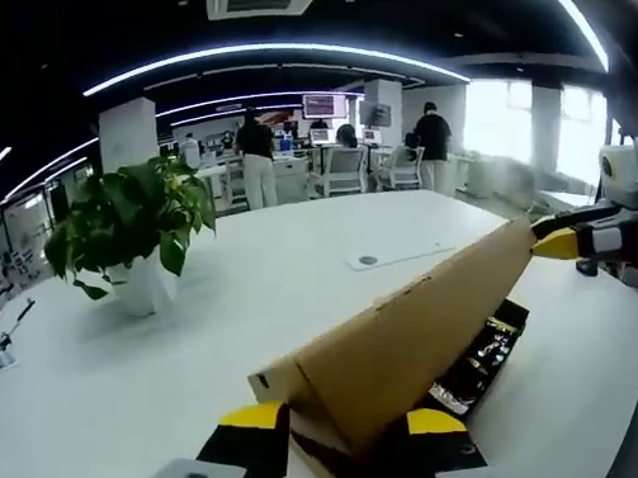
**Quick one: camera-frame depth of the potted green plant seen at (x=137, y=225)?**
approx. 36.1 centimetres

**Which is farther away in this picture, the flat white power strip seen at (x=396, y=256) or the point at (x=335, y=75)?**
the point at (x=335, y=75)

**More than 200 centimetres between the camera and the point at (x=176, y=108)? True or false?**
true

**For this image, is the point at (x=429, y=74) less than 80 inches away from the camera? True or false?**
false

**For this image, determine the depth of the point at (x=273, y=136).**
approx. 263.3 centimetres

